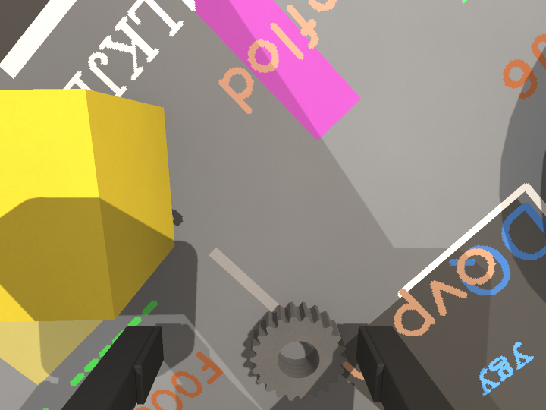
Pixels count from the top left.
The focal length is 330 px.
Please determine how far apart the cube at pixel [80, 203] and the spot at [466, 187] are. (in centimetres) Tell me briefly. About 11.5 centimeters.
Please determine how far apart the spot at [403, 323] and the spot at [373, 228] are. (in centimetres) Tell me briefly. About 3.9 centimeters.
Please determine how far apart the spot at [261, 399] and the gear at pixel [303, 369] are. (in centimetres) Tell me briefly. About 2.5 centimeters.
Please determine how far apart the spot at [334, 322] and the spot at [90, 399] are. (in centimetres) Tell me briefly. About 7.9 centimeters.
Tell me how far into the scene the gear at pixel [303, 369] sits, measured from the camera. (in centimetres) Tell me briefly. About 12.0 centimeters.
